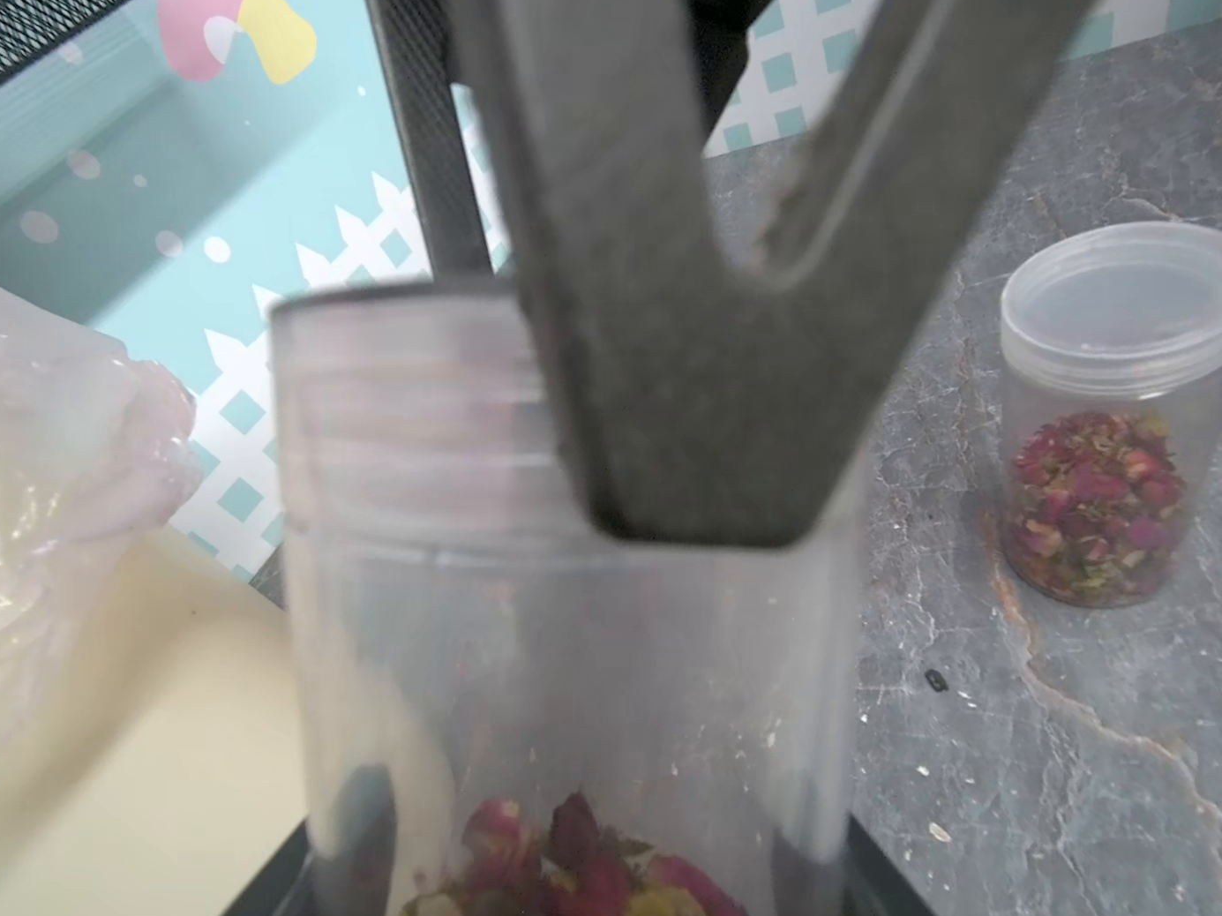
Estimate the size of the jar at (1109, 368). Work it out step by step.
Physical size: about 12.5 cm
Edge pixels: (1041, 589), (1154, 223)
Apparent size = sqrt((1154 - 1041)^2 + (589 - 223)^2) = 383 px
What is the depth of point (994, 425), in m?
0.29
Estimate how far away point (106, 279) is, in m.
0.49
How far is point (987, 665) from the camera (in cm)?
22.7
